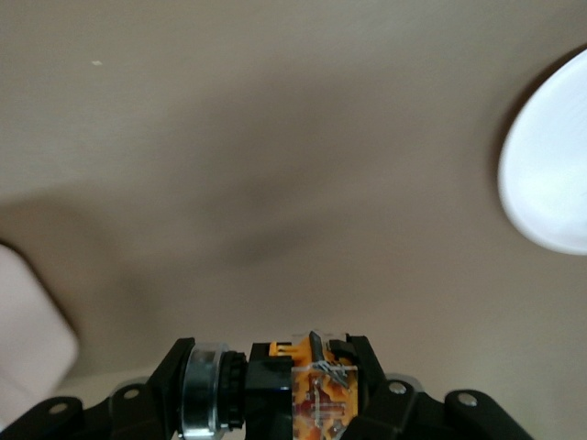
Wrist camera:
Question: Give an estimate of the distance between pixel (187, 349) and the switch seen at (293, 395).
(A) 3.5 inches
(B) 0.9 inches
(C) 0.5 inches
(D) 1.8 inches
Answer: D

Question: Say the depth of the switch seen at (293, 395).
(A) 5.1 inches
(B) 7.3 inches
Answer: A

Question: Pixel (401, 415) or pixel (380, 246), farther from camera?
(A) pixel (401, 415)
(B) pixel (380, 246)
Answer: B

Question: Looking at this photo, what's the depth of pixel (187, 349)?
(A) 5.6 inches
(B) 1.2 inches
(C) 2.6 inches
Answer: A

